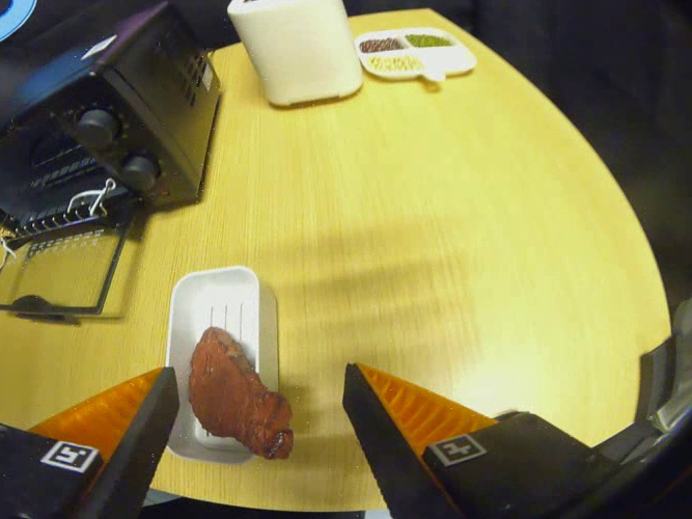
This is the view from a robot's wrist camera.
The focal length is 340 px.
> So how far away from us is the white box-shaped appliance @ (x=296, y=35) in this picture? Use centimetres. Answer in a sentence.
The white box-shaped appliance @ (x=296, y=35) lies at roughly 27.5 cm from the camera.
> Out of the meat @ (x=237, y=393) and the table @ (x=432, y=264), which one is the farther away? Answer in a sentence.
In this photo, of the meat @ (x=237, y=393) and the table @ (x=432, y=264), the more distant one is the table.
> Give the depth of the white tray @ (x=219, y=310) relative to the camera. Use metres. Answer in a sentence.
In this image, the depth of the white tray @ (x=219, y=310) is roughly 0.244 m.
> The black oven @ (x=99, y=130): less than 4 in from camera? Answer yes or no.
No.
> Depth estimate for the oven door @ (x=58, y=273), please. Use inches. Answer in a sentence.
The oven door @ (x=58, y=273) has a depth from the camera of 12.3 in.
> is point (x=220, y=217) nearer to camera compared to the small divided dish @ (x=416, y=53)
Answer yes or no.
Yes.
